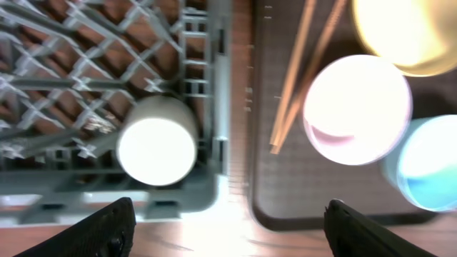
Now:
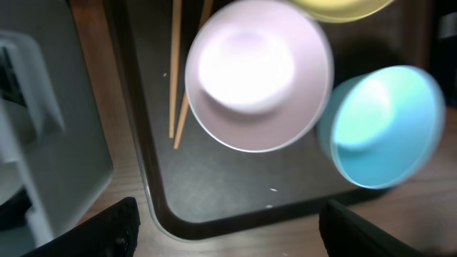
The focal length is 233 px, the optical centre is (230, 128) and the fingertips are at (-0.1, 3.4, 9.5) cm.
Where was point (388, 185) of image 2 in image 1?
[441, 209]
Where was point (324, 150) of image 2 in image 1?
[387, 176]
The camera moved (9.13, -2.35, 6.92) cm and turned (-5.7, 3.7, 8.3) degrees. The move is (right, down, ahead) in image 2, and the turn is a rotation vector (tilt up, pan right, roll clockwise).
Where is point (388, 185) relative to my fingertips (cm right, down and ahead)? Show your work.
Match in image 1: (441, 209)
Lens distortion: small
Without the rotation = (441, 209) rotated by (5.7, -3.7, -8.3) degrees = (418, 153)
Disparity in y = 153 - 185 = -32 px
Pixels from centre = 153 - 128 = 25 px
Depth = (focal length * move down - pixels from centre * move ahead) / disparity = (233 * (-2.35) - 25 * 6.92) / (-32) = (-547.55 - 173) / (-32) = -720.55 / (-32) = 22.5 cm
Right of the camera ~ 15.5 cm
Down from the camera ~ 5.6 cm
From the fingertips = (right, down, depth) - fingertips = (15.5, 5.6, 22.5) - (-0.1, 3.4, 9.5) = (15.6, 2.2, 13.0) cm
Between the fingers? no
